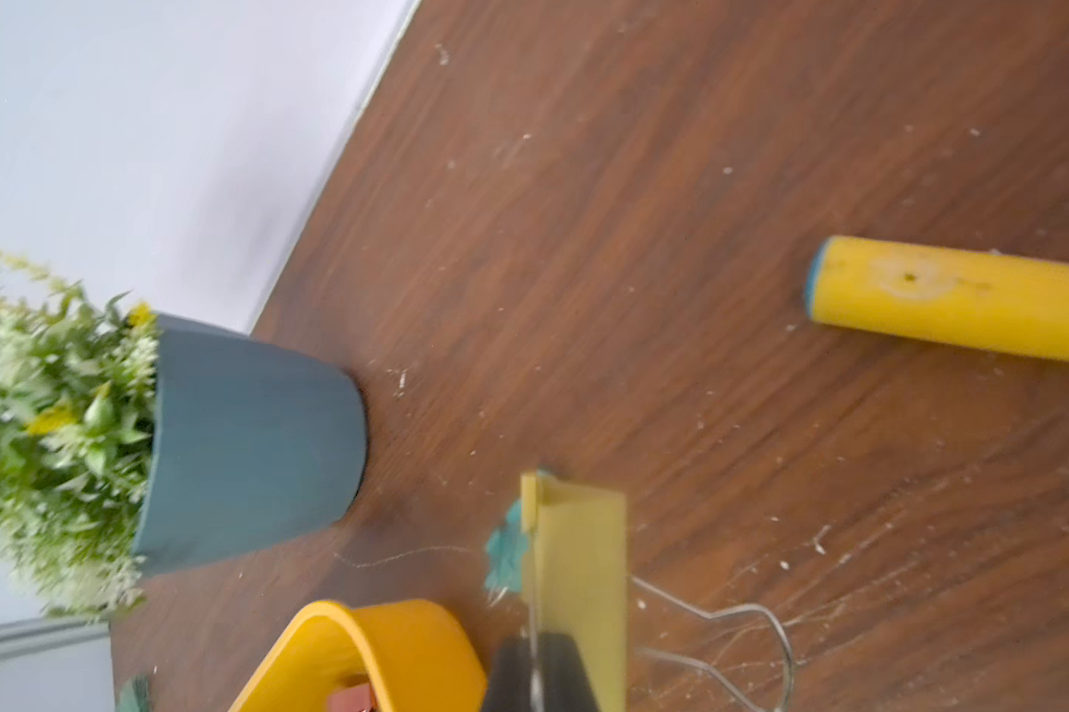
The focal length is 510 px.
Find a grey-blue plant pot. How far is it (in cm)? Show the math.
Position in the image: (260, 435)
Opposite edges: (153, 444), (363, 468)
Apparent span = √((363 - 153)² + (468 - 444)²) = 211 px
Actual span ≈ 11.9 cm
Distance from the camera = focal length × actual span / apparent span = 510 × 11.9 / 211 = 28.8 cm
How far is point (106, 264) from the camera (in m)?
0.41
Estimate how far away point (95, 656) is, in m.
0.67
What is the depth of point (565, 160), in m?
0.26
